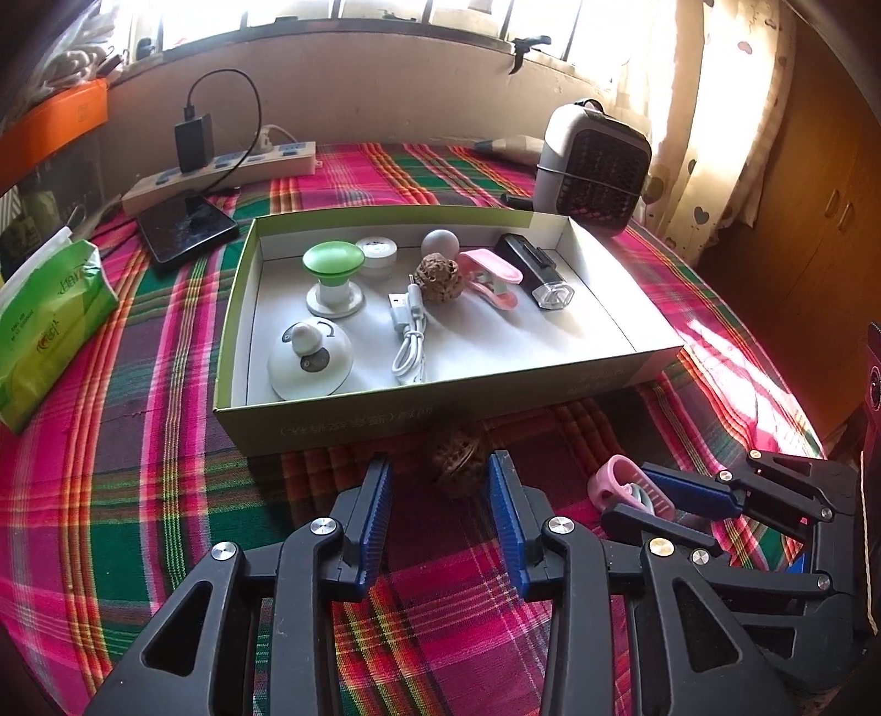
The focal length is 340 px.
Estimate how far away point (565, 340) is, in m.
0.199
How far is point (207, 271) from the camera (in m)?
0.190
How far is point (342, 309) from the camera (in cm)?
17.9
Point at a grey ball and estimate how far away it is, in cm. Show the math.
Position in the image: (439, 241)
Endpoints: (422, 241), (459, 245)
Span in pixels = √((459 − 422)² + (245 − 241)²) = 37 px
Real span ≈ 2.4 cm
Depth = focal length × real span ÷ span in pixels = 340 × 2.4 ÷ 37 = 22.1 cm
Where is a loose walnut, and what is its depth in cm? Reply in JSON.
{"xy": [460, 460], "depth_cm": 11.7}
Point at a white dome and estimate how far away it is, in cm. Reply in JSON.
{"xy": [310, 361], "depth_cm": 13.3}
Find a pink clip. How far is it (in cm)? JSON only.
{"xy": [493, 278], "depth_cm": 19.7}
